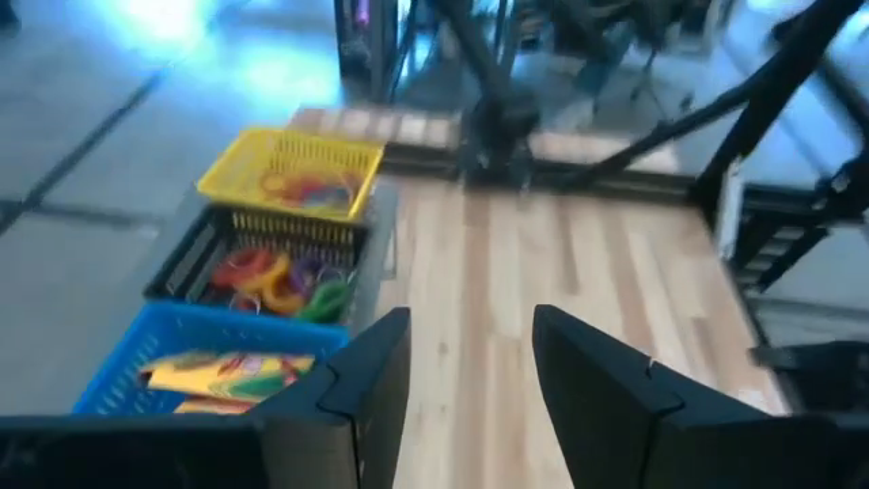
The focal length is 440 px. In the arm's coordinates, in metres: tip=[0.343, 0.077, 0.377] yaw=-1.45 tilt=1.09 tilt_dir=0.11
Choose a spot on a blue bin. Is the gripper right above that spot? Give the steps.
Blue bin: pixel (122, 367)
Spot straight below the gripper: below the picture
Offset right in the picture ≈ -0.250 m
Offset up in the picture ≈ 0.100 m
Picture right, in the arm's axes = (cos(yaw), sin(yaw)) = (cos(-1.45), sin(-1.45)) = (0.121, -0.993)
Picture up, in the arm's axes = (-sin(yaw), cos(yaw)) = (0.993, 0.121)
Move = offset right × picture right + offset up × picture up = -0.250 × (0.121, -0.993) + 0.100 × (0.993, 0.121) = (0.069, 0.260) m
New position = tip + move = (0.343, 0.077) + (0.069, 0.260) = (0.412, 0.337) m
Distance to move = √(0.069² + 0.260²) = 0.269 m
Lined up (within 0.02 m)? 0.269 ≥ 0.02, so no
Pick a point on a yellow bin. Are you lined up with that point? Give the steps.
Yellow bin: pixel (293, 171)
Spot straight below the gripper: below the picture
Offset right in the picture ≈ -0.157 m
Offset up in the picture ≈ 0.310 m
Picture right, in the arm's axes = (cos(yaw), sin(yaw)) = (cos(-1.45), sin(-1.45)) = (0.121, -0.993)
Picture up, in the arm's axes = (-sin(yaw), cos(yaw)) = (0.993, 0.121)
Move = offset right × picture right + offset up × picture up = -0.157 × (0.121, -0.993) + 0.310 × (0.993, 0.121) = (0.289, 0.193) m
New position = tip + move = (0.343, 0.077) + (0.289, 0.193) = (0.632, 0.270) m
Distance to move = √(0.289² + 0.193²) = 0.348 m
Lined up (within 0.02 m)? 0.348 ≥ 0.02, so no
